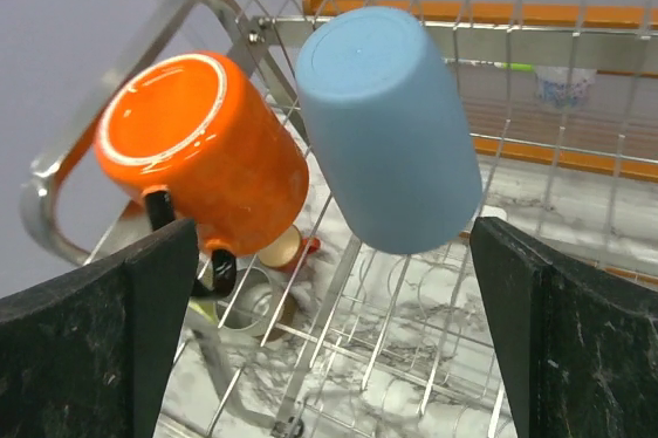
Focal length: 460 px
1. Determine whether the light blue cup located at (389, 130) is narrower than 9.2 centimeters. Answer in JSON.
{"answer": true}
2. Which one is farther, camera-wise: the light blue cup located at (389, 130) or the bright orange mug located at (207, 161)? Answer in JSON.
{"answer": "bright orange mug"}
